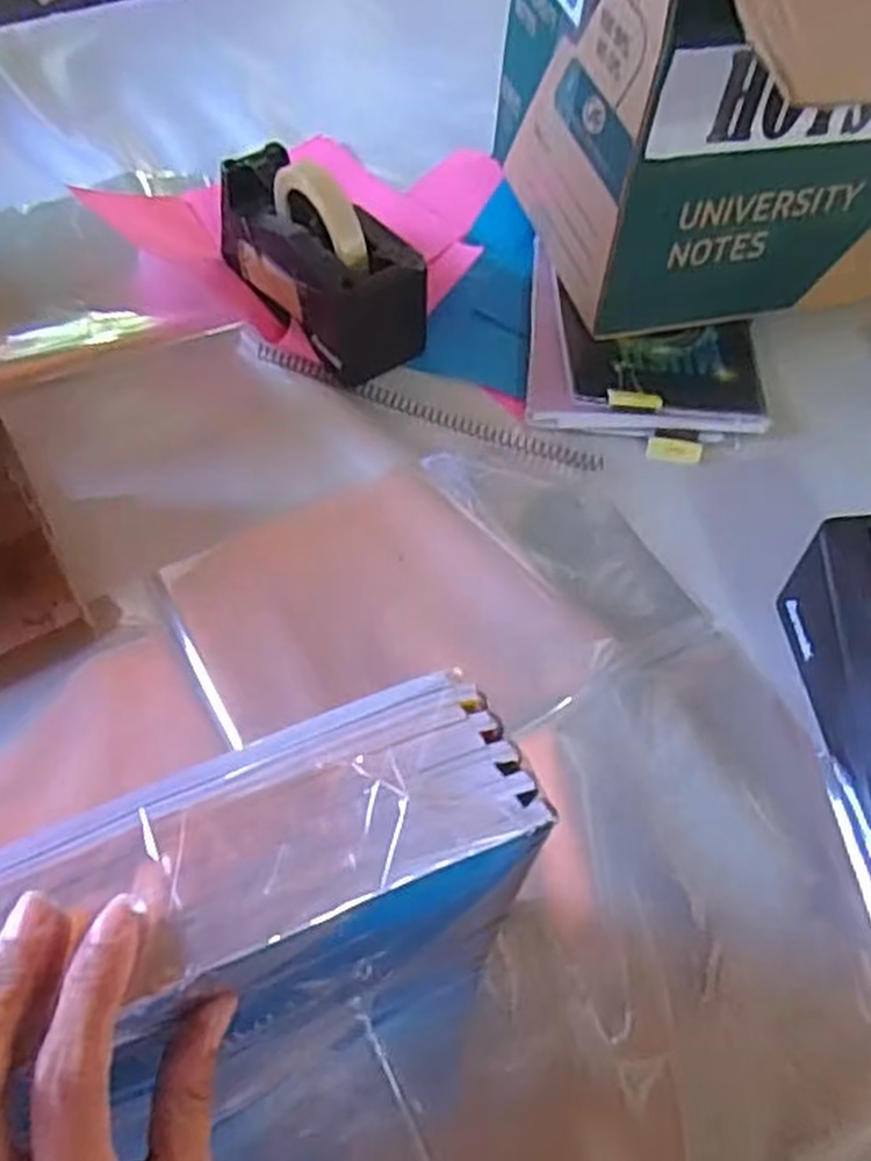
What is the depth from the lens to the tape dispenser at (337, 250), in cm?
71.6
